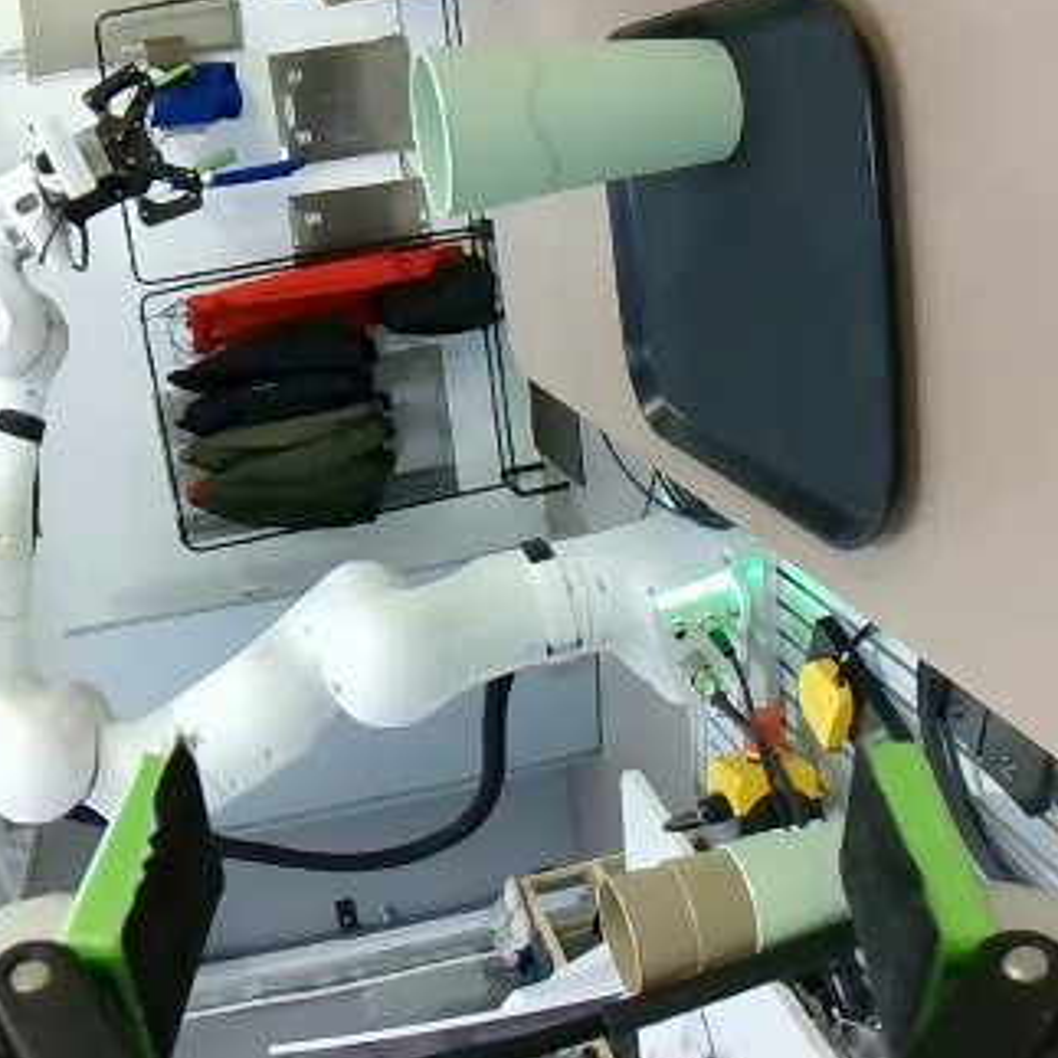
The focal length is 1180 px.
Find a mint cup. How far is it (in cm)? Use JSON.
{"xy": [512, 119], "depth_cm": 54.2}
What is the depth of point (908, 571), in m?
0.511
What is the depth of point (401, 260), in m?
4.213
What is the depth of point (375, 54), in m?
4.148
